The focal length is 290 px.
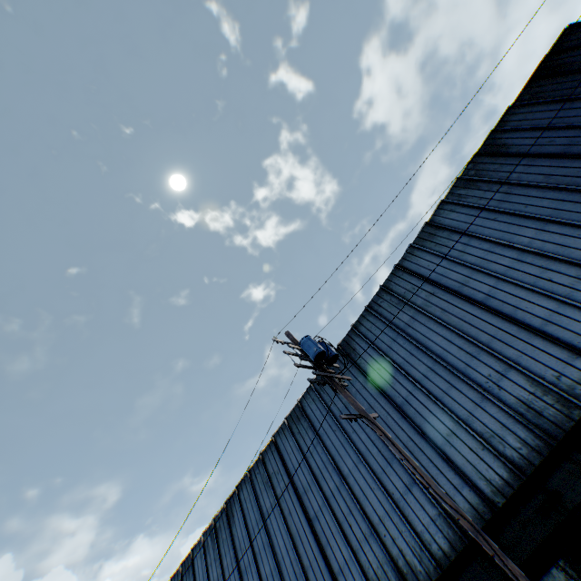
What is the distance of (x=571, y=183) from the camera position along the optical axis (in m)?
11.8

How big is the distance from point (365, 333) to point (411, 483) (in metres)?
7.11

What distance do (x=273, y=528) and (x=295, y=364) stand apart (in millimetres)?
12562

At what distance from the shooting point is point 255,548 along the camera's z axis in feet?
52.3

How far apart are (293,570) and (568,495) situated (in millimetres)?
12071

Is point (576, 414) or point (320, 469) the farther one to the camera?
point (320, 469)

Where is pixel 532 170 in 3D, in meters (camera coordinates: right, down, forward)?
(10.95, -5.44, 13.15)

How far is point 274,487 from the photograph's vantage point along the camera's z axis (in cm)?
1666

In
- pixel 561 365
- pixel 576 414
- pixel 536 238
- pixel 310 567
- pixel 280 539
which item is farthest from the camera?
pixel 280 539

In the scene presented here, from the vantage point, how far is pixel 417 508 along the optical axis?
11.2m

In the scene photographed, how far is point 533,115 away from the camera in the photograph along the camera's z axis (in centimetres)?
1417

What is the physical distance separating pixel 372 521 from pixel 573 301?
37.8 feet

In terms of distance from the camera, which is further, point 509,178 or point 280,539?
point 280,539

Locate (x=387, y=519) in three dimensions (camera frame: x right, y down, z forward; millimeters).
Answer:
(3929, 9315, 11805)

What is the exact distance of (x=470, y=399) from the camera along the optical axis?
11.3 m

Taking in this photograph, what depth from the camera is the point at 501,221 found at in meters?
13.2

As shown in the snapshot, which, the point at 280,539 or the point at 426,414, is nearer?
the point at 426,414

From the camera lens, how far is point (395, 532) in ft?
37.4

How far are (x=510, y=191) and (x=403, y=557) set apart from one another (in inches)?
631

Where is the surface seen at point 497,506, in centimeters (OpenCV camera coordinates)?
(684, 711, 958)

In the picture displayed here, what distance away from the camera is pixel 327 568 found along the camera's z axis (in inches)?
502

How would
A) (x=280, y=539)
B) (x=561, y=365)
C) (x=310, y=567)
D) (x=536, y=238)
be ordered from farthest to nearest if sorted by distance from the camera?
(x=280, y=539) > (x=310, y=567) > (x=536, y=238) > (x=561, y=365)

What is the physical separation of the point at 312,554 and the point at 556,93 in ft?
80.2
